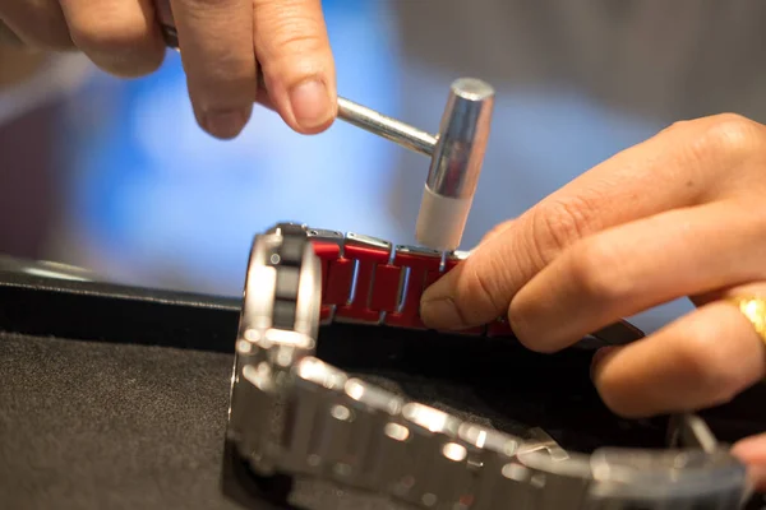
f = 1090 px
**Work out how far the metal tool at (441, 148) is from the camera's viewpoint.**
Approximately 10.0 inches

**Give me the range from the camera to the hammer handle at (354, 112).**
Approximately 10.7 inches

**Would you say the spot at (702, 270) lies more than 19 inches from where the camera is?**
No

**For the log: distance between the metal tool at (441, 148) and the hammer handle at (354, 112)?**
Approximately 1.1 inches

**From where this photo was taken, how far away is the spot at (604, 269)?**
Approximately 9.2 inches

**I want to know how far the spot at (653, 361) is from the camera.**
Approximately 9.2 inches

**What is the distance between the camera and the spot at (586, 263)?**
Approximately 9.3 inches

